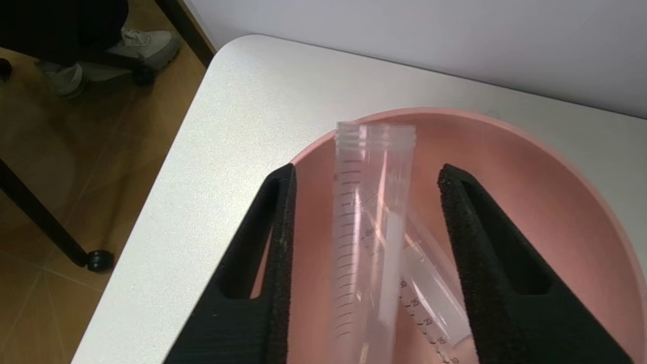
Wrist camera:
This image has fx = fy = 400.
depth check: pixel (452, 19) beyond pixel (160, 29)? No
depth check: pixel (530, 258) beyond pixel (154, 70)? No
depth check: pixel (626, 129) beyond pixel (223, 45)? No
